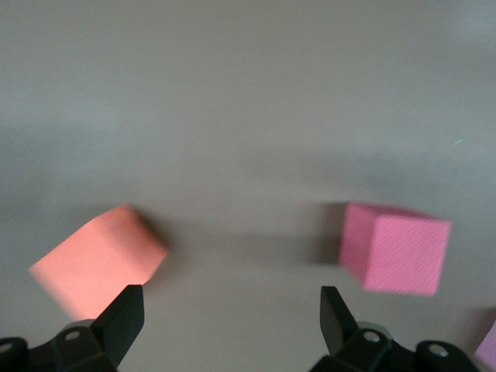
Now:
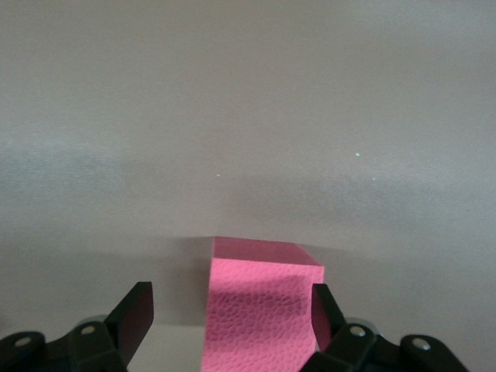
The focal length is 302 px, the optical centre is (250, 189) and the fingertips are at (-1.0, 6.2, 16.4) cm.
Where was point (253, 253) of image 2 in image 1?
[393, 213]
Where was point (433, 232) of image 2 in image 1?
out of view
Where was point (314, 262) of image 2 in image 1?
[441, 219]
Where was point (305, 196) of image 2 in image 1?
[416, 173]
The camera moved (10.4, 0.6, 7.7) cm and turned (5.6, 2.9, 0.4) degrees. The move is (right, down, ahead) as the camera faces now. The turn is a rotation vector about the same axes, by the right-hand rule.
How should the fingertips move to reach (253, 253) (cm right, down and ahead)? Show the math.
In image 1: (393, 213)
Lens distortion: small
Without the rotation = (393, 213) rotated by (-5.6, -2.9, -0.4) degrees = (377, 241)
Shift in x = 377 - 253 = 124 px
Pixels from centre = 377 - 250 = 127 px
Depth = (focal length * move right - pixels from centre * move ahead) / shift = (302 * 10.4 - 127 * 7.7) / 124 = (3140.8 - 977.9) / 124 = 2162.9 / 124 = 17.4 cm
Right of the camera = (x - centre x) * depth / focal length = (253 - 250) * 17.4 / 302 = 0.2 cm
Down from the camera = (y - centre y) * depth / focal length = (253 - 189) * 17.4 / 302 = 3.7 cm
From the fingertips = (right, down, depth) - fingertips = (0.2, 3.7, 17.4) - (-1.0, 6.2, 16.4) = (1.2, -2.5, 1.0) cm
Between the fingers? no
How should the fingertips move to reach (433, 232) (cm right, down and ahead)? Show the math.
In image 1: out of view, so can't triangulate
Depth: about 22.4 cm
Right of the camera: about 13.8 cm
Down from the camera: about 3.3 cm
From the fingertips = (right, down, depth) - fingertips = (13.8, 3.3, 22.4) - (-1.0, 6.2, 16.4) = (14.8, -2.9, 6.0) cm
Between the fingers? no
